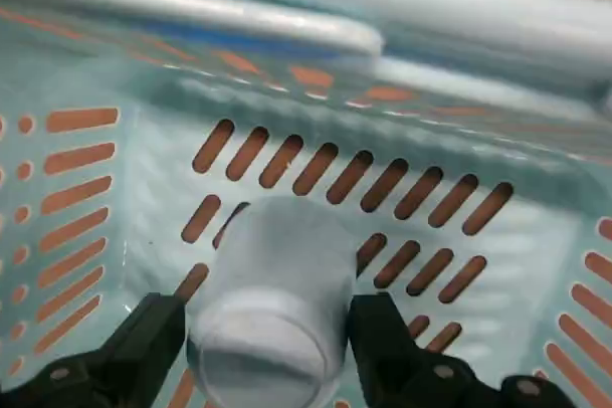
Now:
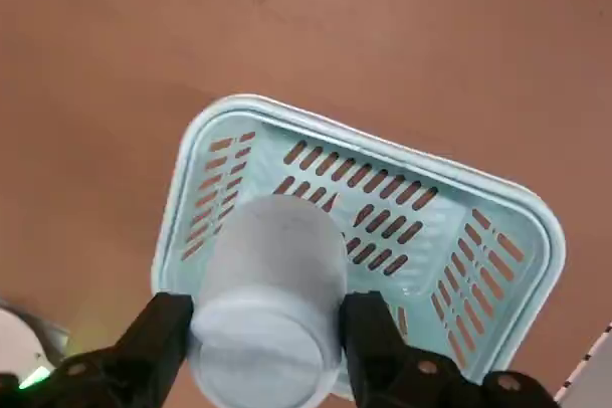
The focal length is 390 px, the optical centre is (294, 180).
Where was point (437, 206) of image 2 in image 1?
[515, 221]
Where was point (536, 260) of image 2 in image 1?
out of view
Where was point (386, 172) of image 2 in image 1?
[404, 164]
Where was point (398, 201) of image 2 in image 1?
[434, 221]
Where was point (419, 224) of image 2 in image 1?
[480, 261]
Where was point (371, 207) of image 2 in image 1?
[381, 239]
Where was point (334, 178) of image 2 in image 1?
[299, 189]
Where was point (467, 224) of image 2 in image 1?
[592, 254]
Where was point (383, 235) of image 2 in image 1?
[409, 290]
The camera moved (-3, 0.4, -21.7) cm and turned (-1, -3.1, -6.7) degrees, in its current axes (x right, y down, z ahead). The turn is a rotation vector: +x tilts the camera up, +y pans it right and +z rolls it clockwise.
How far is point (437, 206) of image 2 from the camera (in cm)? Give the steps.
In image 1: (515, 221)
Lens distortion: small
Corrected for the turn = (515, 221) rotated by (1, 3.1, 6.7) degrees = (537, 243)
Parallax in x = 537 - 437 = 100 px
Pixels from centre = 537 - 294 = 243 px
Depth = (focal length × move right - pixels from centre × move ahead) / parallax = (390 × (-3) - 243 × (-21.7)) / 100 = (-1170 - (-5273.1)) / 100 = 4103.1 / 100 = 41.0 cm
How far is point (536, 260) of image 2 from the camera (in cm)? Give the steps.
In image 1: out of view, so can't triangulate
Depth ≈ 26.5 cm
